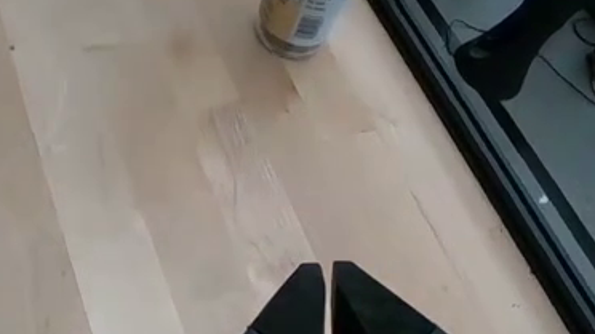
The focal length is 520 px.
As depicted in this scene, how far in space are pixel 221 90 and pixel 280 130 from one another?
0.170ft

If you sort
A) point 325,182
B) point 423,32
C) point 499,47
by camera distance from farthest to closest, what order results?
point 499,47, point 423,32, point 325,182

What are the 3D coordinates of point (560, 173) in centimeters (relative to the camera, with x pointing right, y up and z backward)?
(85.3, -2.3, -171.9)

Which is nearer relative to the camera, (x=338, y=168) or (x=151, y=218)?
(x=151, y=218)

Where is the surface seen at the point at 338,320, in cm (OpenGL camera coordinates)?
(0.7, -2.7, -9.0)

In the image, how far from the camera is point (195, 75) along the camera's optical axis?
37.7 cm

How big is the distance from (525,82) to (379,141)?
170.9cm

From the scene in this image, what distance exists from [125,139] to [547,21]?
153.6 centimetres

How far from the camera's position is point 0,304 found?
10.18 inches

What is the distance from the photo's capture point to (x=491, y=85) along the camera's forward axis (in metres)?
1.769

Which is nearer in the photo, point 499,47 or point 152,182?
point 152,182

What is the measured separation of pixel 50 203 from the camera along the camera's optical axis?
295mm

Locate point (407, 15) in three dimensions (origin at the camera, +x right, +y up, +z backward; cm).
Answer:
(9.4, 13.1, -46.0)

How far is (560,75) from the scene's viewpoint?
200.0 cm

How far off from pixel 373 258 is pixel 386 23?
22.5 cm

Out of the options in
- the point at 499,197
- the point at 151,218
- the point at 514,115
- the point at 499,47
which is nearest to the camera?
the point at 151,218

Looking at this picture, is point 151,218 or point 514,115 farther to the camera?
point 514,115

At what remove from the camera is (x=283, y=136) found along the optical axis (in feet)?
1.227

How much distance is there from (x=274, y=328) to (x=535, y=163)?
5.910ft

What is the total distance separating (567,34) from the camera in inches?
85.54

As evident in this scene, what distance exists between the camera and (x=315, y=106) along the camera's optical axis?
15.71 inches

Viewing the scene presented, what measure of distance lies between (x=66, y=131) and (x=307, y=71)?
18.7cm

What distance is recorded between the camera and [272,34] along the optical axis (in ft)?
1.316
